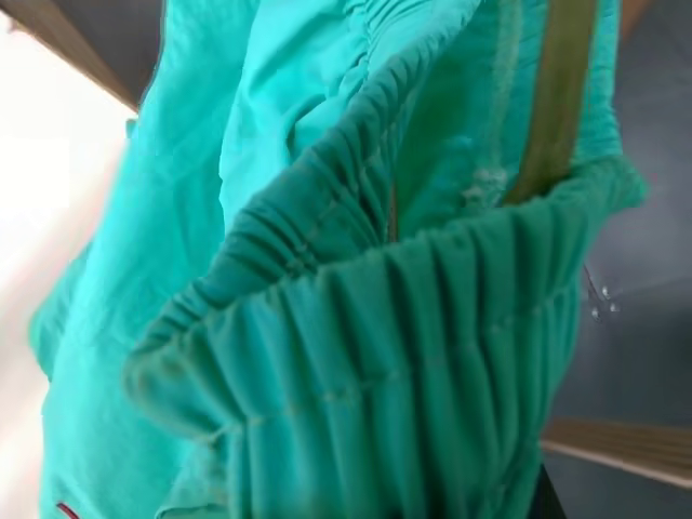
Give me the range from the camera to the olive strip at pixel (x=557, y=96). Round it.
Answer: 4 inches
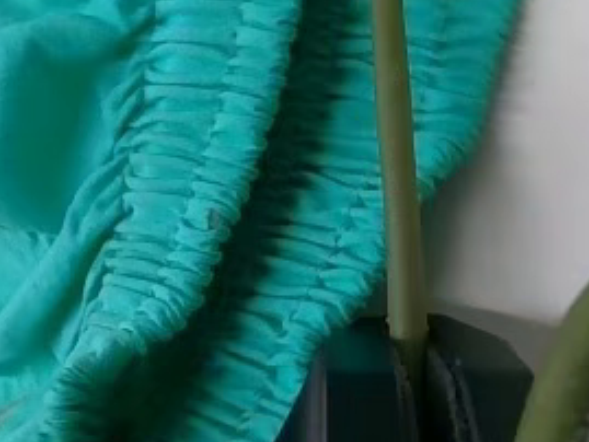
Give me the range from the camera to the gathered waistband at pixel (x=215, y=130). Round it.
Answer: 4 inches
